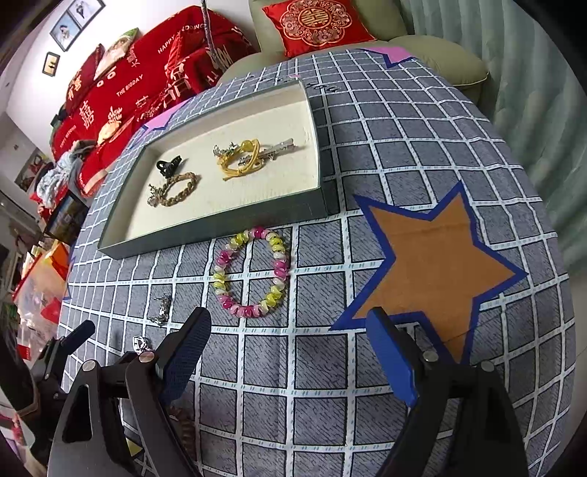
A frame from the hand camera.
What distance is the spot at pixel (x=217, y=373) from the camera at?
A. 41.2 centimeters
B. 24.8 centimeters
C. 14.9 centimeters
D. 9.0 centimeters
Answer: C.
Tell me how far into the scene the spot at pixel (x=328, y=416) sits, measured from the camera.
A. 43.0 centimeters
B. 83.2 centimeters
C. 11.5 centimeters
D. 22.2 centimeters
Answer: C.
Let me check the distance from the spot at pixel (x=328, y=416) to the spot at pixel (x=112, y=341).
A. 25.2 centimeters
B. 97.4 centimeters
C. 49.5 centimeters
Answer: A.
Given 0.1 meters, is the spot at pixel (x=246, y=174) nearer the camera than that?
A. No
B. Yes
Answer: A.
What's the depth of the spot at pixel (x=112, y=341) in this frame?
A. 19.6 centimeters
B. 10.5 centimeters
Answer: A.
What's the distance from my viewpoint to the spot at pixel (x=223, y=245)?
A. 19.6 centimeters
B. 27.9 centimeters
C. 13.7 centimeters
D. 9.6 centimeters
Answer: A.
